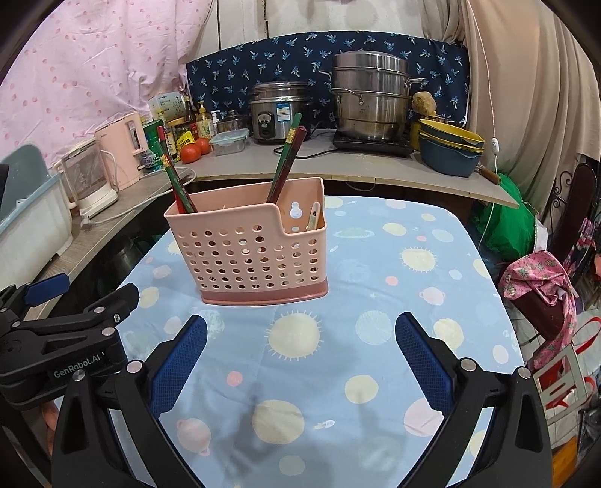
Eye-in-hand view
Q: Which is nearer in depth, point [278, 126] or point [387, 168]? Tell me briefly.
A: Point [387, 168] is in front.
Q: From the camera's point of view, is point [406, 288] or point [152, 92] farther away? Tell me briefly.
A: Point [152, 92] is deeper.
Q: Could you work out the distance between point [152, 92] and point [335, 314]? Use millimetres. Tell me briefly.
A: It comes to 1273 millimeters.
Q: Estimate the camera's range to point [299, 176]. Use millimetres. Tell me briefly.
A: That's 597 millimeters.
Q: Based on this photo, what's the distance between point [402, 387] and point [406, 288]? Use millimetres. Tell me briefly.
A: 148 millimeters
